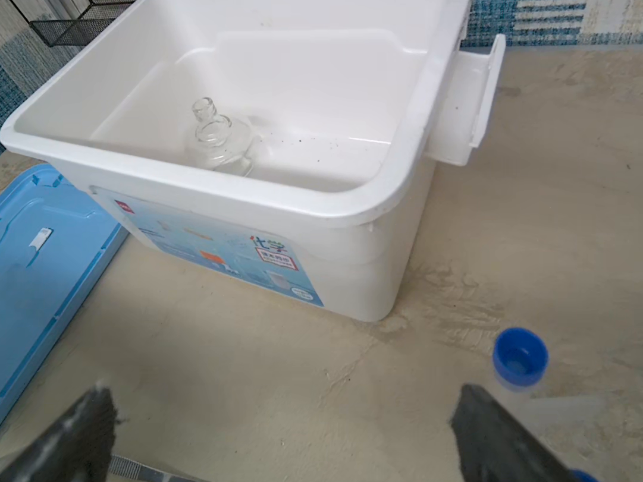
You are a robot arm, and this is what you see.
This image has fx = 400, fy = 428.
How far left/right must the TCP travel to sit in line with the white bin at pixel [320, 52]? Measure in centimetres.
3.9 centimeters to the right
From the fingertips, how far forward (along the gripper axis) is the white bin? Measure in centimetres.
33.9 centimeters
in gripper-cam coordinates, is the white bin an up move or a down move?
up
